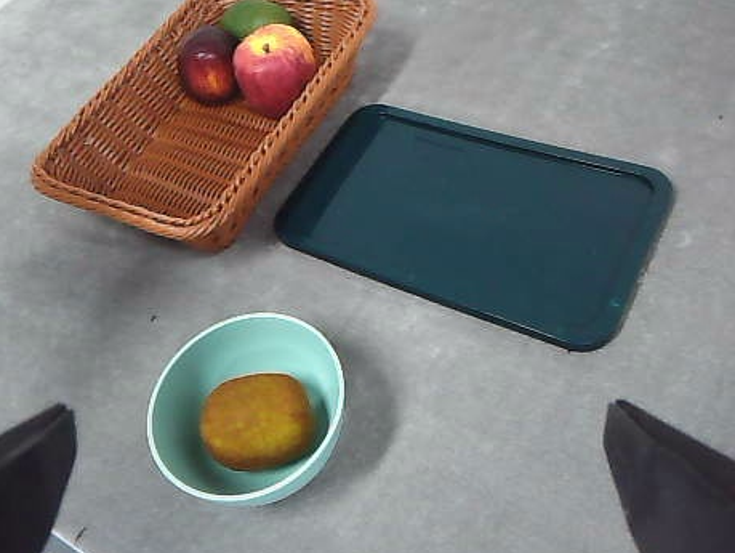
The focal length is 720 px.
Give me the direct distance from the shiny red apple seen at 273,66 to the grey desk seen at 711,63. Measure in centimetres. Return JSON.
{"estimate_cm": 35.8}
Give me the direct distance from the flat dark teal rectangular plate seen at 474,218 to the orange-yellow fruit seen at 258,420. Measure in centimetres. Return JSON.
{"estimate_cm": 22.5}
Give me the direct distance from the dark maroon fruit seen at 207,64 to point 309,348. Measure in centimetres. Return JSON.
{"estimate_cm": 29.8}
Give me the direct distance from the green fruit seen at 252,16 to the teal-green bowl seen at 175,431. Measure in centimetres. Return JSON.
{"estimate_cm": 38.3}
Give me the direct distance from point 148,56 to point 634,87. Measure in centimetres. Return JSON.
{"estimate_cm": 41.6}
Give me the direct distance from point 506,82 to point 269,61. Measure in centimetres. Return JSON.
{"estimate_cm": 20.5}
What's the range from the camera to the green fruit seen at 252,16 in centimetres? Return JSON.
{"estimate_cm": 63.6}
